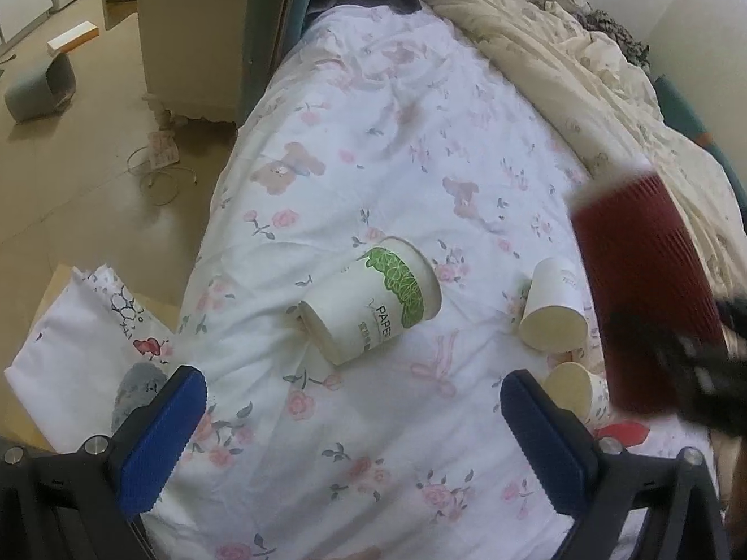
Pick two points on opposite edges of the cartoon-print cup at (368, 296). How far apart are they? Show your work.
True size ≈ 5.7 cm
Opposite edges: (351, 263), (390, 338)
Apparent size = √((390 - 351)² + (338 - 263)²) = 85 px
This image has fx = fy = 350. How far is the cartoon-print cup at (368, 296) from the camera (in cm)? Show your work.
Depth = focal length · true size / apparent size = 350 · 5.7 / 85 = 23.5 cm
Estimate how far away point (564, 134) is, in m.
0.53
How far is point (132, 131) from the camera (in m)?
0.85
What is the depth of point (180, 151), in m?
0.86
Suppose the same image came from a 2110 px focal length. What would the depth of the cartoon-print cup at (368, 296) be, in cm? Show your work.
Depth = focal length · true size / apparent size = 2110 · 5.7 / 85 = 141.5 cm
